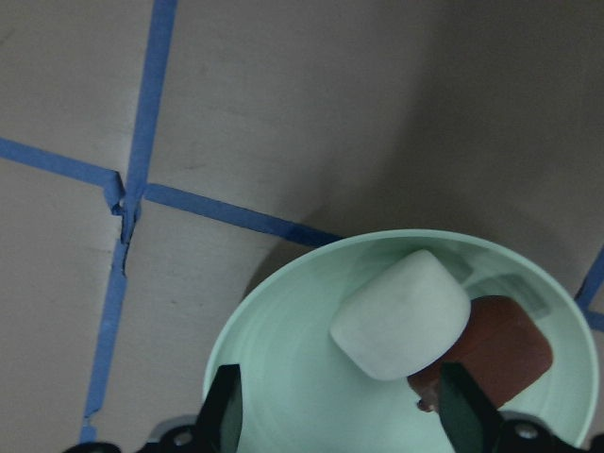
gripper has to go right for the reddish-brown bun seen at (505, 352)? yes
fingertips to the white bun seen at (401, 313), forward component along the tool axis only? 3.5 centimeters.
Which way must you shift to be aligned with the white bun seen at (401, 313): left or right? right
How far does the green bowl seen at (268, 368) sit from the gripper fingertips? About 8.7 centimeters straight-line.
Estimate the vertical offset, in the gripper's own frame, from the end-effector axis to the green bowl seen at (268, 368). The gripper should go 2.8 centimeters down.
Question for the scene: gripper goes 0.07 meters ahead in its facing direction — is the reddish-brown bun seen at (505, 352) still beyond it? no
